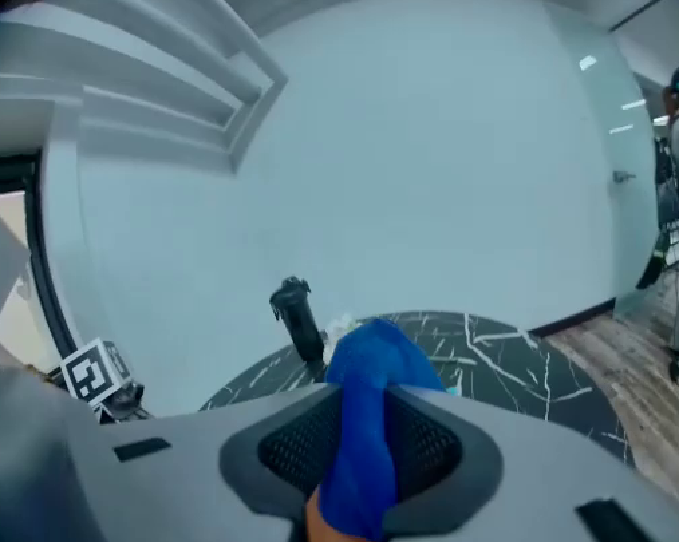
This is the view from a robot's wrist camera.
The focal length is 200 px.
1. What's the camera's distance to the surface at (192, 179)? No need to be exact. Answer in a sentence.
The depth is 96 centimeters.
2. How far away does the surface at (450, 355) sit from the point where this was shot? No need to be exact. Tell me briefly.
34 centimeters.
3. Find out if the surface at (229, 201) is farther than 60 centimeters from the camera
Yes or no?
yes
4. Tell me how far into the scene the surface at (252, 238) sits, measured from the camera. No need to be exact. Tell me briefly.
130 centimeters, roughly.
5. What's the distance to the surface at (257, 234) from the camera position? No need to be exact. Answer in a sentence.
The depth is 128 centimeters.
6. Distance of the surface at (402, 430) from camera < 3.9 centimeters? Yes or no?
no
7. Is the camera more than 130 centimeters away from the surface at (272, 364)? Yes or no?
no
